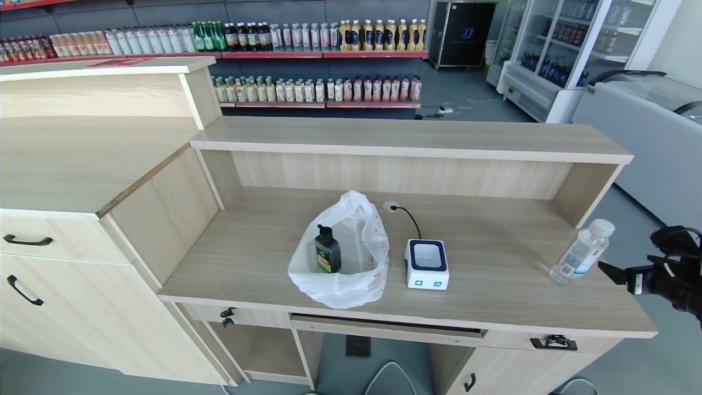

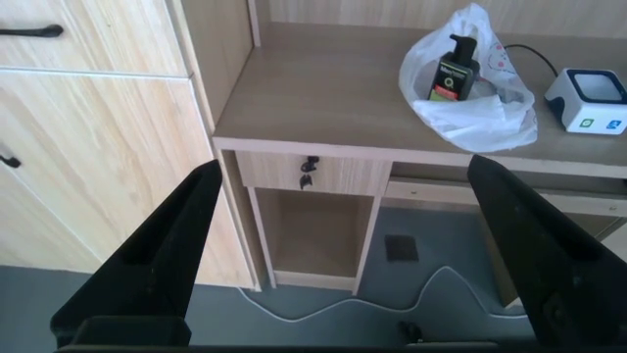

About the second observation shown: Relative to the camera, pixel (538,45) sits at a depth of 75.5 cm.
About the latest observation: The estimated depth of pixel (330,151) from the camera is 53.5 cm.
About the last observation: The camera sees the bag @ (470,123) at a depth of 48.6 cm.
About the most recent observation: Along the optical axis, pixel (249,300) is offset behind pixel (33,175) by 37.0 cm.
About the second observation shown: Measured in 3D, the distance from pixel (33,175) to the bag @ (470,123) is 81.4 cm.
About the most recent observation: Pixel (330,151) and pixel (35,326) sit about 105.1 cm from each other.
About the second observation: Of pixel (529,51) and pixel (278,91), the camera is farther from pixel (529,51).
